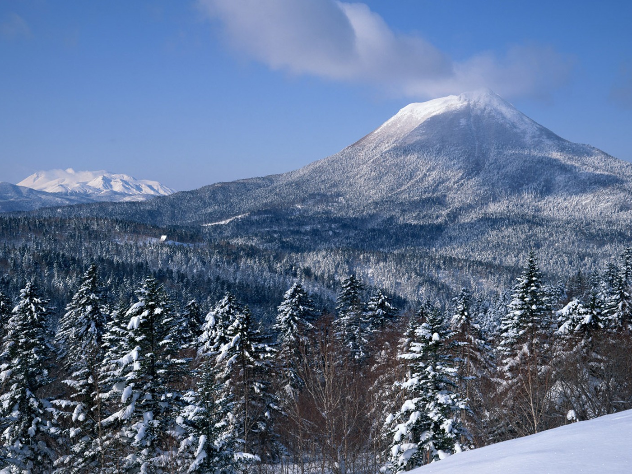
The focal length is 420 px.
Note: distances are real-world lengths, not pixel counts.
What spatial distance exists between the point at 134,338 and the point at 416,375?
1033 centimetres

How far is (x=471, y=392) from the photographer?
24325mm

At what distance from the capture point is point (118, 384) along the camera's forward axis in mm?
14441

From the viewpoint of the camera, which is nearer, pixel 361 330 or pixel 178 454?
pixel 178 454

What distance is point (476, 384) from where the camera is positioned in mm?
25285

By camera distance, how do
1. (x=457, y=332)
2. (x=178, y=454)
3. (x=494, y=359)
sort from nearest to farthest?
(x=178, y=454)
(x=457, y=332)
(x=494, y=359)

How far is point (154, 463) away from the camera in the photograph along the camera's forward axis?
13.6 m

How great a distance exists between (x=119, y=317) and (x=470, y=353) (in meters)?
19.3

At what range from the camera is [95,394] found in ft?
50.3

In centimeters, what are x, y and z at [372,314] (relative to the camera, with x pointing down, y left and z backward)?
(721, -517, -3922)

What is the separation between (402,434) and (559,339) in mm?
17044

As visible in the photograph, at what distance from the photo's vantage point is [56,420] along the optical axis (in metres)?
18.3

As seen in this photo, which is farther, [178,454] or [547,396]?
[547,396]

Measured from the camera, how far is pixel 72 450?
14762mm

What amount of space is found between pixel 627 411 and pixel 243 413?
1664cm

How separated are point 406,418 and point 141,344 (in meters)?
10.2

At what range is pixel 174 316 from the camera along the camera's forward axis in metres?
15.5

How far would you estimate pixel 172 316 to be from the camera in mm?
15703

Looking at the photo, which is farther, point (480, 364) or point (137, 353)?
point (480, 364)

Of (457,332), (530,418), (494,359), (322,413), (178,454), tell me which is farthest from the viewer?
(494,359)

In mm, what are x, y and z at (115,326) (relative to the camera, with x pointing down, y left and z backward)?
(3788, 8476, -17555)

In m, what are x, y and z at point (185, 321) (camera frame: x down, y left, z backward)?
(6.94, 10.74, -34.22)

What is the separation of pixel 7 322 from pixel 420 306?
102 feet
